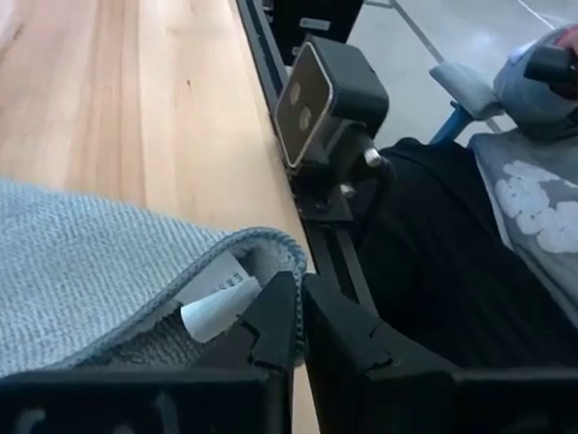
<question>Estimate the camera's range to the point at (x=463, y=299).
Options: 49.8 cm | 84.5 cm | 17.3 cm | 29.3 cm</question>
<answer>49.8 cm</answer>
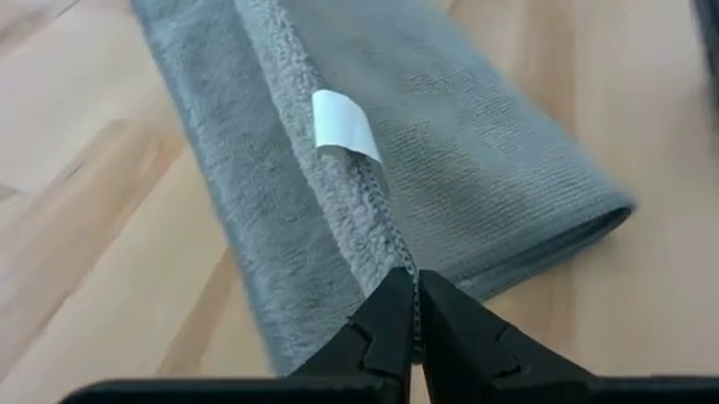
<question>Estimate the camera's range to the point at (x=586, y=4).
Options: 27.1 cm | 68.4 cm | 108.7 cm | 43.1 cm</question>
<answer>27.1 cm</answer>
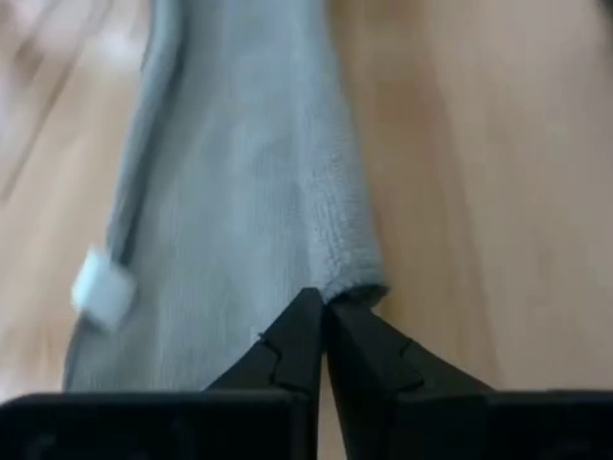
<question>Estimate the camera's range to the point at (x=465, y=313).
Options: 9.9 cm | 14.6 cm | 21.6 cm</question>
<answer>14.6 cm</answer>
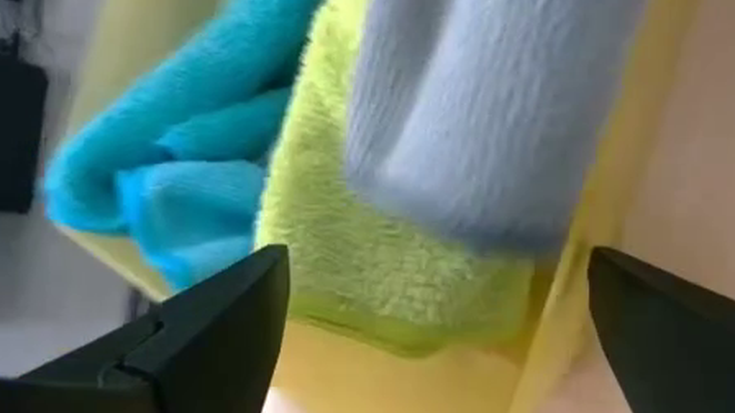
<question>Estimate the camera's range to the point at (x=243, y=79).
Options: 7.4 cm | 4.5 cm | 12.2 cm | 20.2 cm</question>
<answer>20.2 cm</answer>
